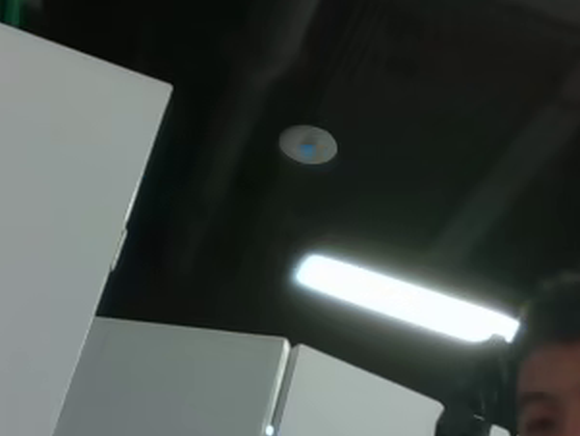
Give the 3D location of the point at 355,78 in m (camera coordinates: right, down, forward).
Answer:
(0.178, -0.385, 3.333)

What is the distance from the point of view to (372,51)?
3.23 meters

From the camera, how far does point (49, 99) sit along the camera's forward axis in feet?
3.31

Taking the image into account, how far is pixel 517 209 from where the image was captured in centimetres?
367.0

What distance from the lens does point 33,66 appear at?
3.346ft

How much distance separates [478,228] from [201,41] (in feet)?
3.90

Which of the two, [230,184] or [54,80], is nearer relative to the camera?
[54,80]

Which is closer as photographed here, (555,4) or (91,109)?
(91,109)

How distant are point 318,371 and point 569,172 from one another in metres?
2.10

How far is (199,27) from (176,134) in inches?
19.68

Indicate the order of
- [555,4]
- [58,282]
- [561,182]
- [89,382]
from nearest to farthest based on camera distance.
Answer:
[58,282]
[89,382]
[555,4]
[561,182]

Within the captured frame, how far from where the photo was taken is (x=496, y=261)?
3932 mm

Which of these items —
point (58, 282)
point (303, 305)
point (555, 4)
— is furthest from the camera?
point (303, 305)

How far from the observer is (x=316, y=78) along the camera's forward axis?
3359mm

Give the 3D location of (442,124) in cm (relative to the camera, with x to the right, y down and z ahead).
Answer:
(42.3, -26.0, 340.7)

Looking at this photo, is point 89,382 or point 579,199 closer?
point 89,382

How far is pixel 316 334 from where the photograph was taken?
179.29 inches

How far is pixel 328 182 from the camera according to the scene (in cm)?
377.2

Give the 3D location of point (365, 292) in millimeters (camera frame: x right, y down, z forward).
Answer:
(260, 259, 4119)

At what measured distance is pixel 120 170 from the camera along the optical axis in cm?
100.1

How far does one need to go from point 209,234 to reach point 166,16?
1.16 meters

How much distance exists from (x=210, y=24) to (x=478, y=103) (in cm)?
78.0

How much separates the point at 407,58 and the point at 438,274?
1077 millimetres
